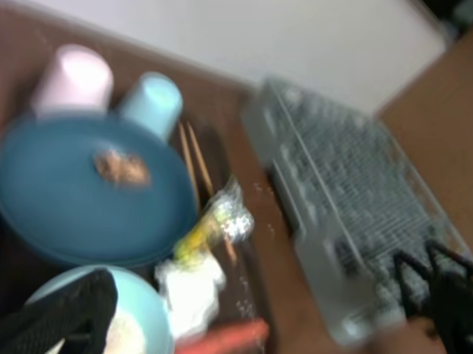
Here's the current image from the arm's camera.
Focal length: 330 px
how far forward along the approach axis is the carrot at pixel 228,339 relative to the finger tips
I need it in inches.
Measured along the approach axis, the fingertips are short of the carrot at pixel 228,339 by 6.8 inches.
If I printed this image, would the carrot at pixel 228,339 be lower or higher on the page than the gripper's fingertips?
In the image, the carrot at pixel 228,339 appears lower than the gripper's fingertips.
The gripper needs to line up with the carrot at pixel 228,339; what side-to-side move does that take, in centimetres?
Compared with the fingertips, the carrot at pixel 228,339 sits off to the side by 5.1 centimetres to the left.
